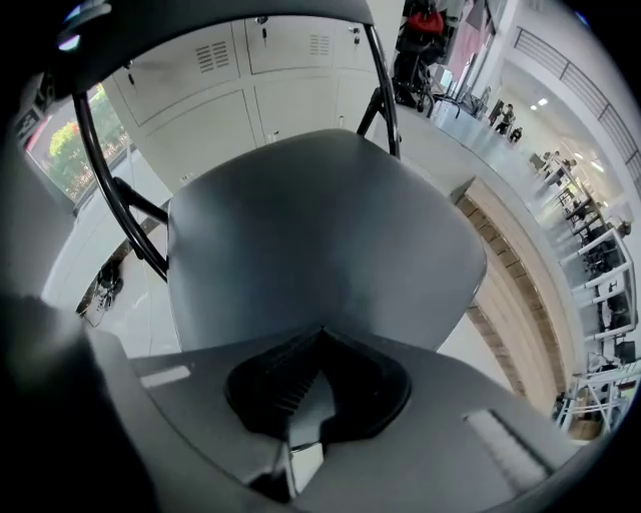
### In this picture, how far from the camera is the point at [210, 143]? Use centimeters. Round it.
29 centimeters

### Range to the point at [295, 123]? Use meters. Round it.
0.40 meters

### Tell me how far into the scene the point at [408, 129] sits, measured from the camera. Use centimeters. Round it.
82 centimeters

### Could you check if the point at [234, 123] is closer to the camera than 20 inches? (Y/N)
Y

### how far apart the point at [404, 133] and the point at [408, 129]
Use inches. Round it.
2 inches

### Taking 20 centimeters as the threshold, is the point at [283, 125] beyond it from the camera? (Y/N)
Y

